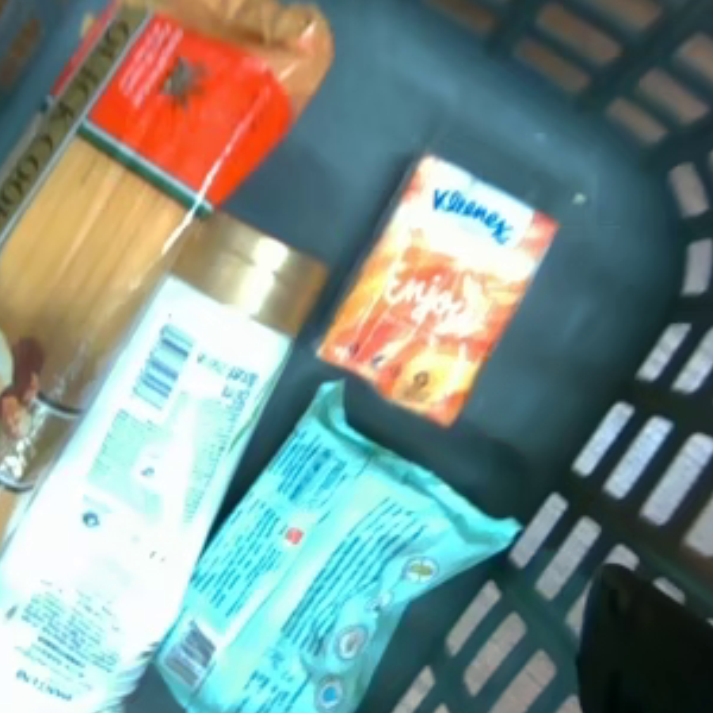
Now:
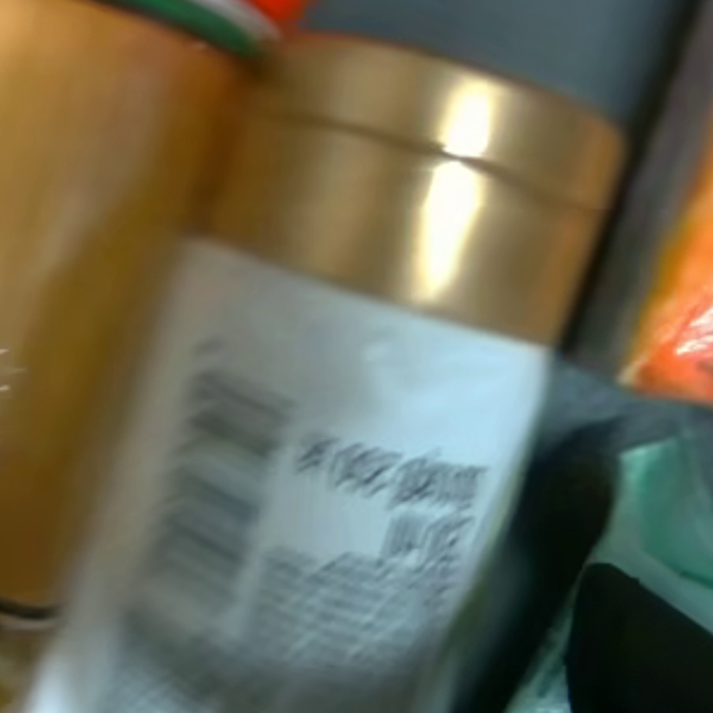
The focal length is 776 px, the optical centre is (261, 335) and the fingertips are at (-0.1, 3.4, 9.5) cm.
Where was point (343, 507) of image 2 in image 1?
[208, 378]
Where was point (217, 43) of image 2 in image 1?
[193, 210]
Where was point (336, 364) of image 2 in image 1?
[213, 328]
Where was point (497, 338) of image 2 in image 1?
[273, 331]
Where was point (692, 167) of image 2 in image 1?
[352, 284]
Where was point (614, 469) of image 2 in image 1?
[316, 390]
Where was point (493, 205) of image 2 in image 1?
[275, 285]
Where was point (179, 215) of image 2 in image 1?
[170, 266]
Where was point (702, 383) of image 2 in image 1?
[342, 358]
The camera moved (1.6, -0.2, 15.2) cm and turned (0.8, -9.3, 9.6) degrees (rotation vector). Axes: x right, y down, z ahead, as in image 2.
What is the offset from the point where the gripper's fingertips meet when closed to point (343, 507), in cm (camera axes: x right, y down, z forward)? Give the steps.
In image 1: (208, 378)
Lens distortion: small
Without the rotation = (208, 378) rotated by (-0.8, 9.3, -9.6) degrees = (343, 387)
Disparity in y = 387 - 507 = -120 px
Pixels from centre = 387 - 335 = 52 px
Depth = (focal length × move down - pixels from centre × move ahead) / disparity = (776 × (-0.2) - 52 × 15.2) / (-120) = (-155.2 - 790.4) / (-120) = -945.6 / (-120) = 7.9 cm
Right of the camera = (x - centre x) × depth / focal length = (343 - 261) × 7.9 / 776 = 0.8 cm
Down from the camera = (y - centre y) × depth / focal length = (507 - 335) × 7.9 / 776 = 1.8 cm
Offset = (right, down, depth) - fingertips = (0.8, 1.8, 7.9) - (-0.1, 3.4, 9.5) = (0.9, -1.6, -1.6) cm
If I closed now, would that point be between the fingertips? no
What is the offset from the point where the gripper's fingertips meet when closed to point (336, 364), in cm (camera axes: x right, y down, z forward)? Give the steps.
In image 1: (213, 328)
Lens distortion: small, but the point shifts too little to triangulate reliably
Depth ≈ 7.9 cm
Right of the camera = (x - centre x) × depth / focal length = (336 - 261) × 7.9 / 776 = 0.8 cm
Down from the camera = (y - centre y) × depth / focal length = (364 - 335) × 7.9 / 776 = 0.3 cm
Offset = (right, down, depth) - fingertips = (0.8, 0.3, 7.9) - (-0.1, 3.4, 9.5) = (0.9, -3.1, -1.6) cm
If I closed now, would that point be between the fingertips? no
